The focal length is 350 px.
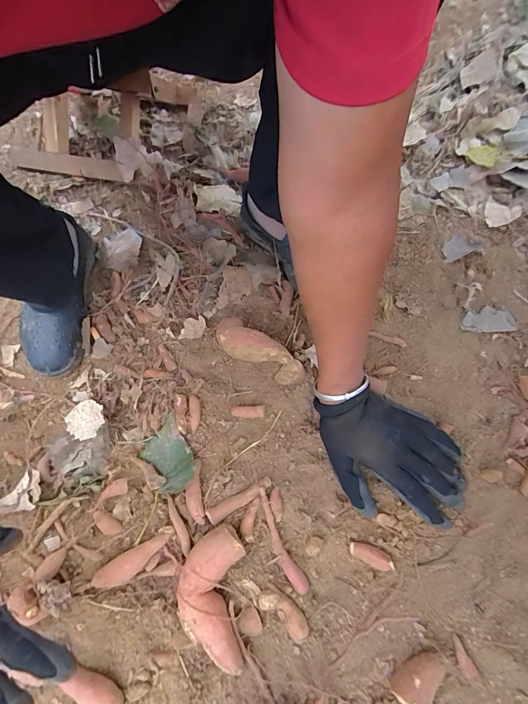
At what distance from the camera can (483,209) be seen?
54.7cm

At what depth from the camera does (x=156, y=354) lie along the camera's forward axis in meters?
0.472

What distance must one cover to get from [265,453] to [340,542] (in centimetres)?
12.1

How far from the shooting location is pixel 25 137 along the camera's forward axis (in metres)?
0.655

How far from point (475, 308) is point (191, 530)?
0.458m

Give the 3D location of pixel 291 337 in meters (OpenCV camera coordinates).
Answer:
(0.037, -0.020, 0.478)

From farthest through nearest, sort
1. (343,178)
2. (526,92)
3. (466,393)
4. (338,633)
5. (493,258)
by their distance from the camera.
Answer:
(526,92)
(493,258)
(466,393)
(338,633)
(343,178)

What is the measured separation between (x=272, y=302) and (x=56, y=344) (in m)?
0.292

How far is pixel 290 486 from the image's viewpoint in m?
0.392

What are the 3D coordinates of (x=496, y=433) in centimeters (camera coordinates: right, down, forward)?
(26.9, 9.4, 40.5)

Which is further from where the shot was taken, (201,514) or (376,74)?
(201,514)

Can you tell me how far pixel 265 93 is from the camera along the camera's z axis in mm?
353

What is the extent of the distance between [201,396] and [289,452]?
12.9 cm

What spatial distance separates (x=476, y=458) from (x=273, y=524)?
241mm

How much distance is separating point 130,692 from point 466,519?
369 millimetres

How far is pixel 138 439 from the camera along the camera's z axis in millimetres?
416

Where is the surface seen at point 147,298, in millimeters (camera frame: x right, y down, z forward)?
(-170, -78, 509)

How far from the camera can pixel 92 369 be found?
0.468 meters

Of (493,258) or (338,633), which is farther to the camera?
(493,258)

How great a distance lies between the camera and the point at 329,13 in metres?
0.157

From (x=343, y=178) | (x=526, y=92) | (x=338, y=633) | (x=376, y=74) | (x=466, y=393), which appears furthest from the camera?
(x=526, y=92)

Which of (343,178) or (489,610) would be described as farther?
(489,610)

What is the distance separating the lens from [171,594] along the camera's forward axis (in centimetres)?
35.1
